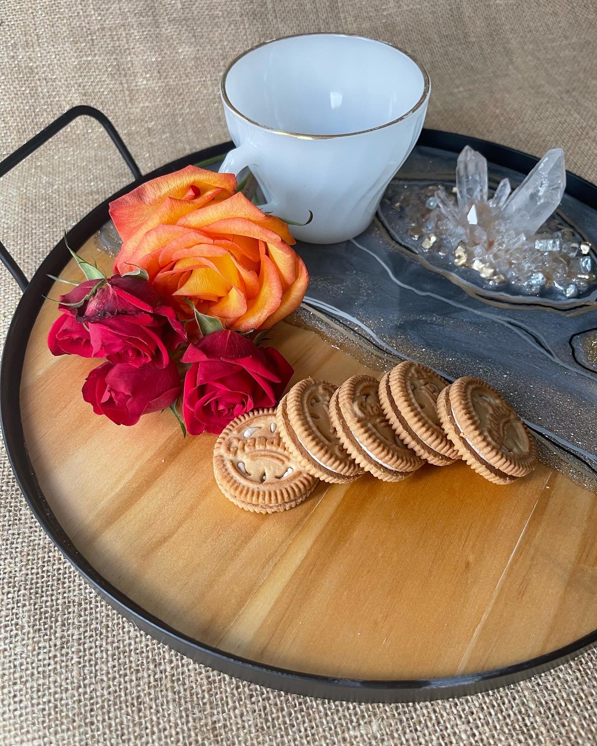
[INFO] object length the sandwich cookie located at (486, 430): 4.4 cm
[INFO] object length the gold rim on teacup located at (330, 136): 8.9 cm
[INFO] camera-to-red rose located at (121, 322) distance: 36.9 cm
